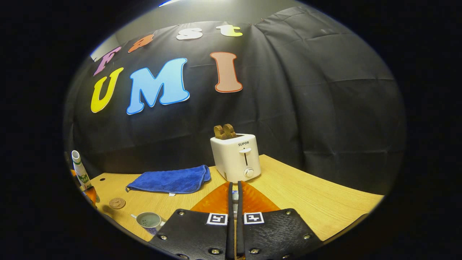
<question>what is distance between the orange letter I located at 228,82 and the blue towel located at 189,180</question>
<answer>Just about 57.6cm.</answer>
